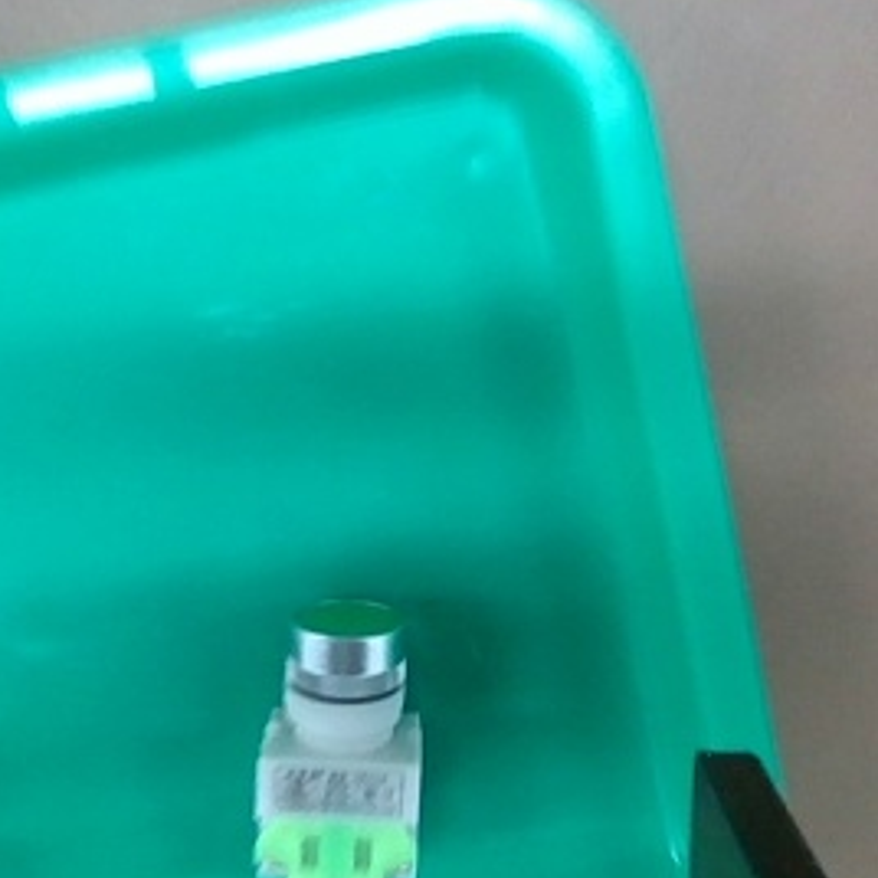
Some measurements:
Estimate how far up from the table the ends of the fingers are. 14 centimeters
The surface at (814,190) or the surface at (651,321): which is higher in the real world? the surface at (651,321)
